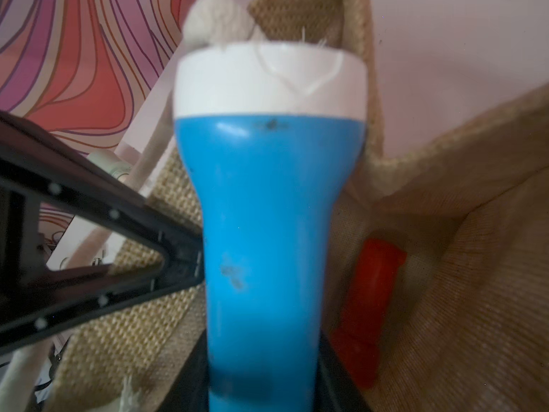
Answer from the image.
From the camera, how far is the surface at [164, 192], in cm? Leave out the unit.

8.8

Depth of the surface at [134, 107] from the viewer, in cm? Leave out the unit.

47.5

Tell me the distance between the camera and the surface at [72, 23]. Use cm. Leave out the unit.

34.8

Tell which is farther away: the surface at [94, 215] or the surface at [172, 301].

surface at [172, 301]

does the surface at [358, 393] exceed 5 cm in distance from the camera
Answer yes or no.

yes

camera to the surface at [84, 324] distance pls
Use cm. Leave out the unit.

8.3

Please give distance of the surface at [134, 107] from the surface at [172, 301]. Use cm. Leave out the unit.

50.2

